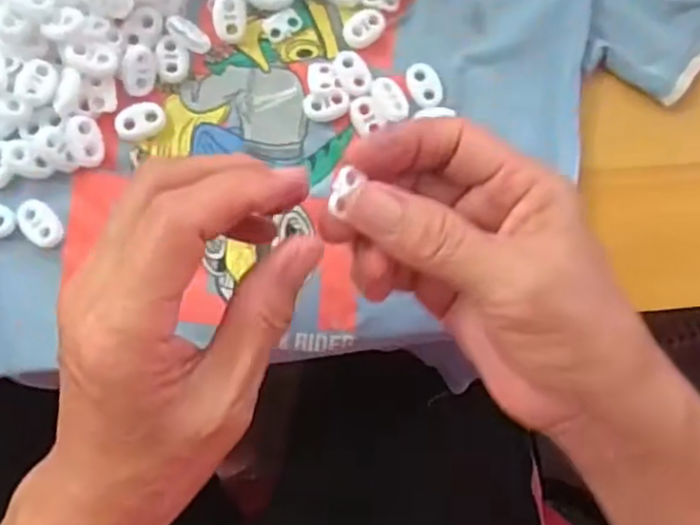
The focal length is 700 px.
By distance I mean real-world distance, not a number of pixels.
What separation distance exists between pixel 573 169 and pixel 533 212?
10.4 centimetres

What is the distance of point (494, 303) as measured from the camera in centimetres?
23.2

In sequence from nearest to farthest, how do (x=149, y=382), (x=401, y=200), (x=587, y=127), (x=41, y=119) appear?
(x=149, y=382)
(x=401, y=200)
(x=41, y=119)
(x=587, y=127)

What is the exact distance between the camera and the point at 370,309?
33.1cm

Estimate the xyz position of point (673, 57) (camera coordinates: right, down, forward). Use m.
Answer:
(0.167, -0.105, 0.358)

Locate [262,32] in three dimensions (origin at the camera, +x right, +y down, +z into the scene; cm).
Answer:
(-4.2, -11.0, 33.4)

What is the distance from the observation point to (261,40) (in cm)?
33.5

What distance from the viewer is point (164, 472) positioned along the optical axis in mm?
227

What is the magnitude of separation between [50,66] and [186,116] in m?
0.06

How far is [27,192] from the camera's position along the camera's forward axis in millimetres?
314

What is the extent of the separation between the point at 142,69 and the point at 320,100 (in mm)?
82

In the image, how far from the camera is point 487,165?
0.25 metres

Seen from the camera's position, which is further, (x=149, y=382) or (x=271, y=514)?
(x=271, y=514)

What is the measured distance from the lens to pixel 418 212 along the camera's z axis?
238 millimetres

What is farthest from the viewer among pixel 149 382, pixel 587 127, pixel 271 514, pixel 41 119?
pixel 271 514

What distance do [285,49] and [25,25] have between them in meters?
0.12

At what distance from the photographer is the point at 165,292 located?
21.0 cm

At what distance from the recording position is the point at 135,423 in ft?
0.71

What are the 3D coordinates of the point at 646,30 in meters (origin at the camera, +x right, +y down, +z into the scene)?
(0.152, -0.119, 0.357)

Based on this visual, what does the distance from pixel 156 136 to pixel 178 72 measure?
1.24 inches

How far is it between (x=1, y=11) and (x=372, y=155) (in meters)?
0.18

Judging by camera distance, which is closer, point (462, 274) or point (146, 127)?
point (462, 274)

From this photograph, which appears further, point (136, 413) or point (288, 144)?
point (288, 144)
